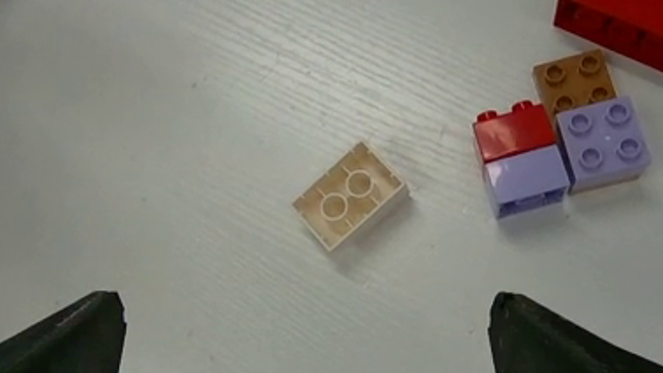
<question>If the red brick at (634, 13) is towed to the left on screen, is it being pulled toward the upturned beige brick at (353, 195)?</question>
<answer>yes</answer>
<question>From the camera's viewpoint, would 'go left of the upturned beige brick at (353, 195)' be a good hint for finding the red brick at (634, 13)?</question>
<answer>no</answer>
